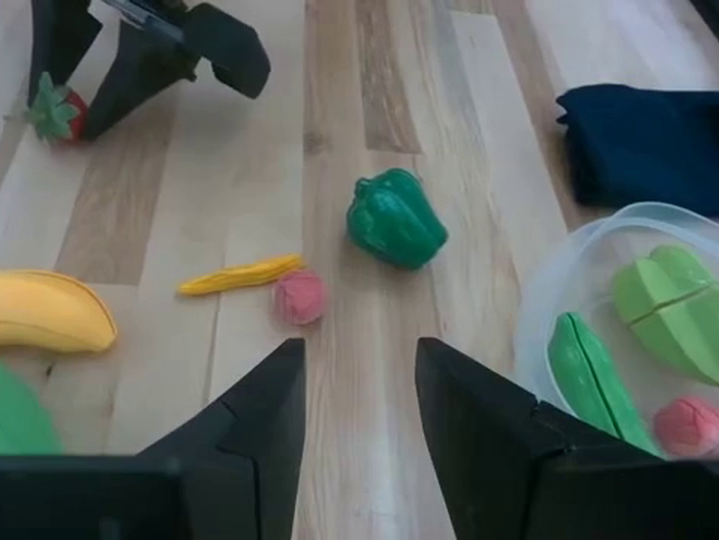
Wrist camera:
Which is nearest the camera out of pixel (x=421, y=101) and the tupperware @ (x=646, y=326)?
That would be the tupperware @ (x=646, y=326).
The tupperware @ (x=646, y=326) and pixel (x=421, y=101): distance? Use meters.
They're about 0.215 m apart.
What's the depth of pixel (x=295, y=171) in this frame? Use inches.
12.4 in from the camera.
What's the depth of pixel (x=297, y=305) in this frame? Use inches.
9.6 in or so.
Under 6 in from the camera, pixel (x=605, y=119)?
No
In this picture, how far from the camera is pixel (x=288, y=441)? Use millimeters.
Around 78 mm.
